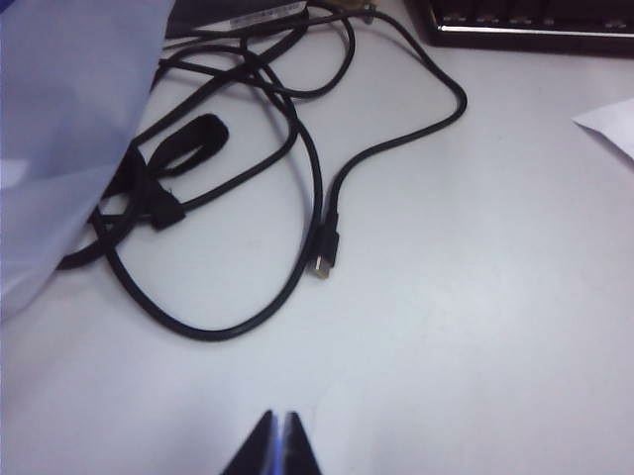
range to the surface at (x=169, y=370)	15.1 cm
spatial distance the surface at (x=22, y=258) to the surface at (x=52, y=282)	1.3 cm
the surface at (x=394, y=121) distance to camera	25.2 cm
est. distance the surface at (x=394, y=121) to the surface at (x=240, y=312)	14.4 cm
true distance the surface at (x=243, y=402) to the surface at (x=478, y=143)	18.3 cm
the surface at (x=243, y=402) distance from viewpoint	14.7 cm
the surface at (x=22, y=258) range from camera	15.8 cm
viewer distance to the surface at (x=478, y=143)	24.7 cm
